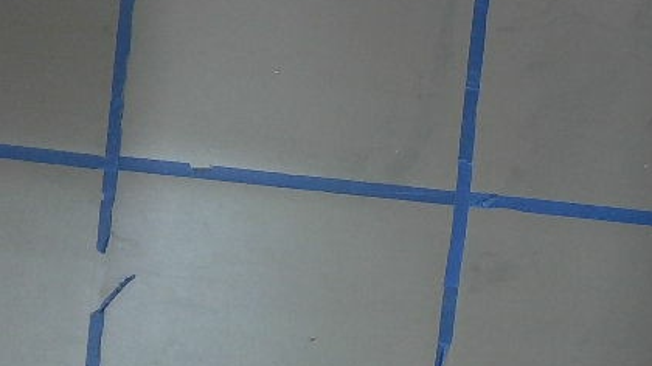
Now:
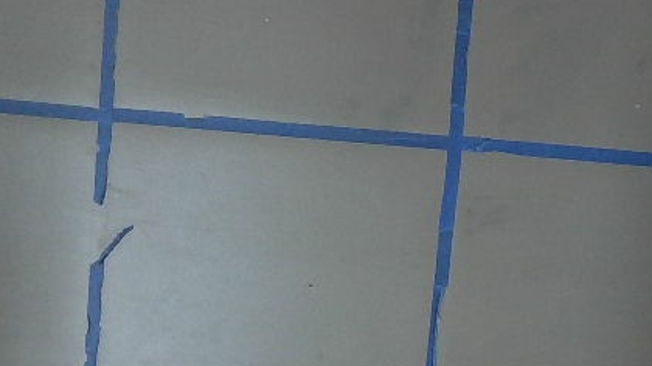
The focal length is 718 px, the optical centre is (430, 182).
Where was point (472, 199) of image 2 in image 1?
[478, 255]
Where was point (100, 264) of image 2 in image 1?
[100, 313]
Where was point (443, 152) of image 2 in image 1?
[449, 208]
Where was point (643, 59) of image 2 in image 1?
out of view
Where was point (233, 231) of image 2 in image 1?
[236, 283]
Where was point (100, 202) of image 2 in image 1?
[102, 251]
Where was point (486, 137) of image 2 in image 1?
[494, 193]
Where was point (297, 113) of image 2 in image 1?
[303, 166]
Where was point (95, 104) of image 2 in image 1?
[101, 152]
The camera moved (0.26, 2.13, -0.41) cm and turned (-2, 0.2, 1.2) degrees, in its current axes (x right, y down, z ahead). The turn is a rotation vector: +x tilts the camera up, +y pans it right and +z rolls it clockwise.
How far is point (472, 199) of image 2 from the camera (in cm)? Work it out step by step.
In image 1: (478, 255)
Lens distortion: small
With the camera's turn undone = (478, 255) rotated by (2, -0.2, -1.2) degrees = (477, 229)
Shift in y = 229 - 199 = 30 px
Pixels from centre = 229 - 182 = 47 px
Depth = (focal length * move down - pixels from centre * move ahead) / shift = (718 * 2.13 - 47 * (-0.41)) / 30 = (1529.34 - (-19.27)) / 30 = 1548.61 / 30 = 51.6 cm
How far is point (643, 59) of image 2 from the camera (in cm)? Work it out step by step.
In image 1: out of view, so can't triangulate
Depth ~ 50.1 cm
